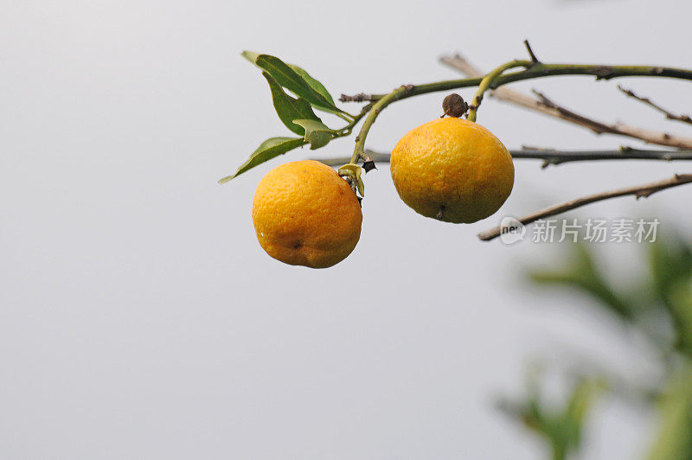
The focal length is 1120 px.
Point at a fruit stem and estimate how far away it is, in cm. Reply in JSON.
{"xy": [490, 82], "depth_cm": 58.6}
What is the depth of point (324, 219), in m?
0.57
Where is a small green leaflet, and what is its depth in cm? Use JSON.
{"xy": [294, 80], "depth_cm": 59.8}
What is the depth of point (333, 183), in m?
0.57
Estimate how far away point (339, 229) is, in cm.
57.4
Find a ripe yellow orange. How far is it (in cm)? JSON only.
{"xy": [452, 170], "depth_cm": 55.3}
